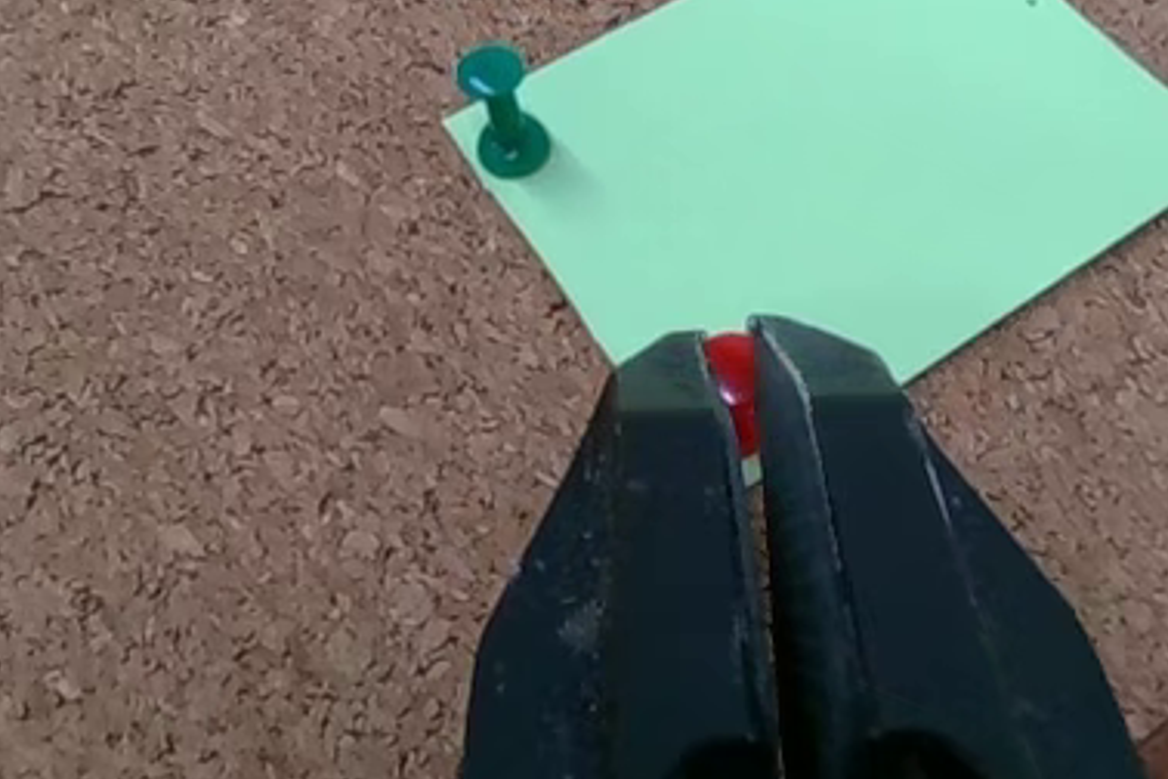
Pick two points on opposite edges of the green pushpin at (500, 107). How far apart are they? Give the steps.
Actual span ≈ 1.4 cm
Endpoints: (482, 48), (522, 175)
Apparent span = sqrt((522 - 482)^2 + (175 - 48)^2) = 133 px
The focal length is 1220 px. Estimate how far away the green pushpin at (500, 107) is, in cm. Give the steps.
Distance from the camera = focal length * actual span / apparent span = 1220 * 1.4 / 133 = 12.8 cm
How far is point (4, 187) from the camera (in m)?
0.120
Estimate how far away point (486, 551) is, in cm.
10.4
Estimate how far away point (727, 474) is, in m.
0.077
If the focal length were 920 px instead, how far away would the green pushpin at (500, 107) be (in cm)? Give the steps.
Distance from the camera = focal length * actual span / apparent span = 920 * 1.4 / 133 = 9.7 cm
